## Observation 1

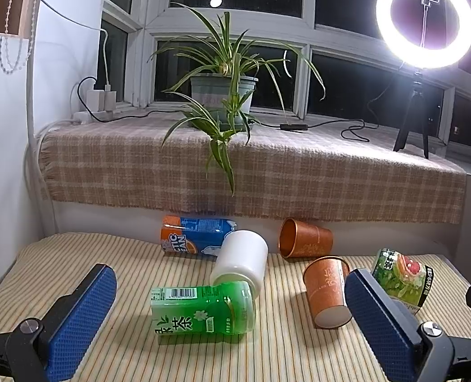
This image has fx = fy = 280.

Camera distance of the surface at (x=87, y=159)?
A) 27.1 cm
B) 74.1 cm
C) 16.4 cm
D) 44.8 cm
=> D
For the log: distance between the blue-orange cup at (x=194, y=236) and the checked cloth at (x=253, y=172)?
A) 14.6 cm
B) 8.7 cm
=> A
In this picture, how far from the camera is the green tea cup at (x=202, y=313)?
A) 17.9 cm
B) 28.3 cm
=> B
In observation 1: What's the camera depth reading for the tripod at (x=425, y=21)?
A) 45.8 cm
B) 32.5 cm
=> A
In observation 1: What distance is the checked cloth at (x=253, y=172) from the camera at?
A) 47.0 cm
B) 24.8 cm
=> A
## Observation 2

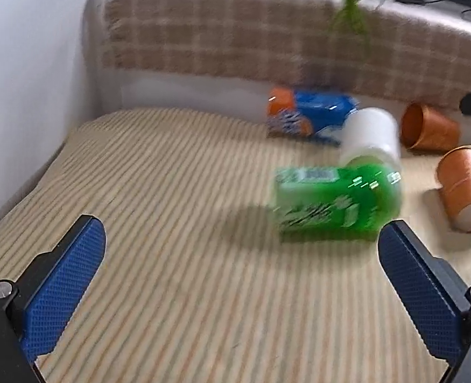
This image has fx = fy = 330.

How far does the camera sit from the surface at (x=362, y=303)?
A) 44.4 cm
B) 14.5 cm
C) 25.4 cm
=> C
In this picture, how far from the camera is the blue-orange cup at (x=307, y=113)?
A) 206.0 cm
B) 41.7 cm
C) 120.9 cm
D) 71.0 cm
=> B
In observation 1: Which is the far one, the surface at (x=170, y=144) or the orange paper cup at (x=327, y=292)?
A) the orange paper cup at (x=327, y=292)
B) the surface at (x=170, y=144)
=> B
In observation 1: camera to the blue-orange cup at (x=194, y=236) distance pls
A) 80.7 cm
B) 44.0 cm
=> B
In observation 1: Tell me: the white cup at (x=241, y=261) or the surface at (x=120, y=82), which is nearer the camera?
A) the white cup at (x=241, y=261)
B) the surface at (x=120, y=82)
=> A
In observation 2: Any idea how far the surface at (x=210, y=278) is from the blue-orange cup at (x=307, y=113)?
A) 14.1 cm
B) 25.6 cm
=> B
